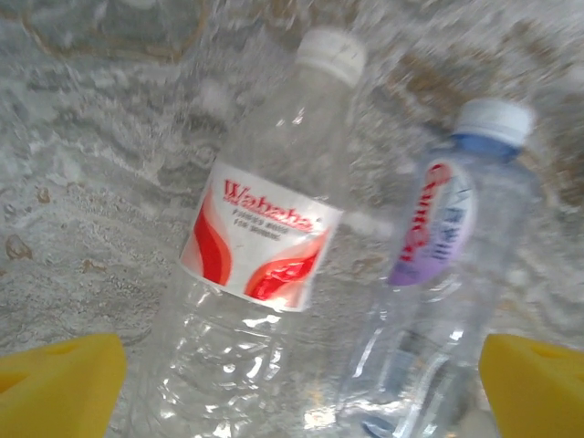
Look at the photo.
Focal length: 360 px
What's the depth of the red-white label near (261,239) in this frame?
(a) 24.0 centimetres
(b) 40.3 centimetres
(c) 14.3 centimetres
(d) 8.5 centimetres
Answer:
(c)
Is pixel (435,304) nearer than 20 centimetres to the camera or not?
(a) Yes
(b) No
Answer:
(a)
Report the depth value at pixel (176,71).
(a) 4.4 centimetres
(b) 9.3 centimetres
(c) 19.5 centimetres
(d) 2.1 centimetres
Answer:
(c)
How much distance separates the camera from pixel (287,328)?
(a) 5.8 centimetres
(b) 21.0 centimetres
(c) 13.7 centimetres
(d) 9.0 centimetres
Answer:
(b)
For this image, determine the depth of pixel (150,370).
(a) 6.0 centimetres
(b) 11.3 centimetres
(c) 21.2 centimetres
Answer:
(c)
Does pixel (77,300) fall at a range of less than 35 centimetres from the camera?
(a) No
(b) Yes
Answer:
(b)
